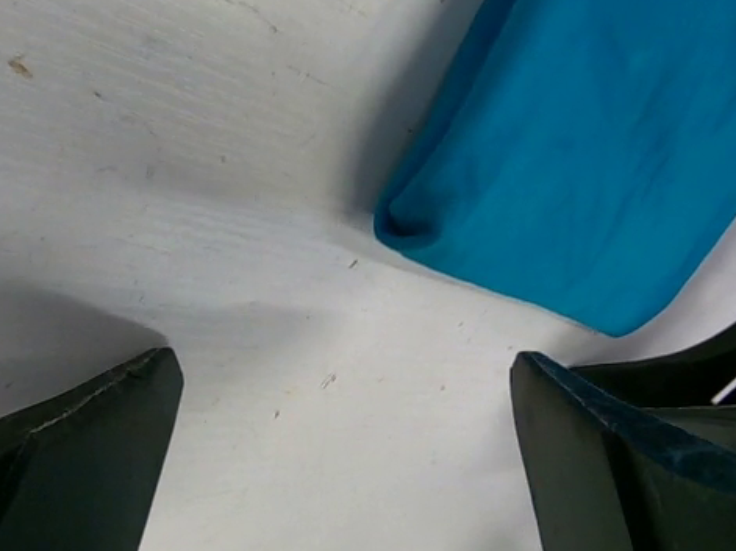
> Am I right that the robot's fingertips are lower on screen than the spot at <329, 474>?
No.
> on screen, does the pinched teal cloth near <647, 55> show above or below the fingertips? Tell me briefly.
The pinched teal cloth near <647, 55> appears above the fingertips in the image.
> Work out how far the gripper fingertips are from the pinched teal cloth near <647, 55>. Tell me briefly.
From the fingertips, the distance to the pinched teal cloth near <647, 55> comes to 0.120 meters.
